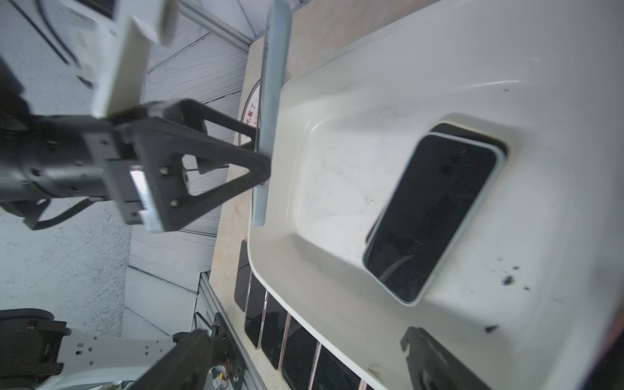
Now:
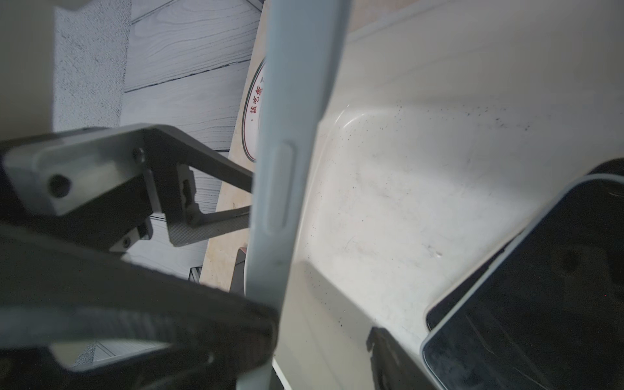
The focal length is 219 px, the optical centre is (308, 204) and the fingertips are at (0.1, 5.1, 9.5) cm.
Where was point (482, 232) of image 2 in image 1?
[392, 180]
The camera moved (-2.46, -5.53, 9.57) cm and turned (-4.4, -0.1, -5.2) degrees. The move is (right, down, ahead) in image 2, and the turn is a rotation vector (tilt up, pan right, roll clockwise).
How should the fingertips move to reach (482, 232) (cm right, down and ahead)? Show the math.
In image 1: (392, 180)
Lens distortion: small
With the camera's turn undone = (392, 180) rotated by (4.4, 0.1, 5.2) degrees = (396, 171)
Parallax in x = 396 − 482 = -86 px
Pixels from centre = 396 − 308 = 88 px
Depth = (focal length × move right − pixels from centre × move ahead) ÷ parallax = (219 × (-2.46) − 88 × 9.57) ÷ (-86) = (-538.74 − 842.16) ÷ (-86) = -1380.9 ÷ (-86) = 16.1 cm
Right of the camera ≈ 12.9 cm
Down from the camera ≈ 1.9 cm
Offset = (right, down, depth) − fingertips = (12.9, 1.9, 16.1) − (0.1, 5.1, 9.5) = (12.8, -3.2, 6.6) cm
Between the fingers? no
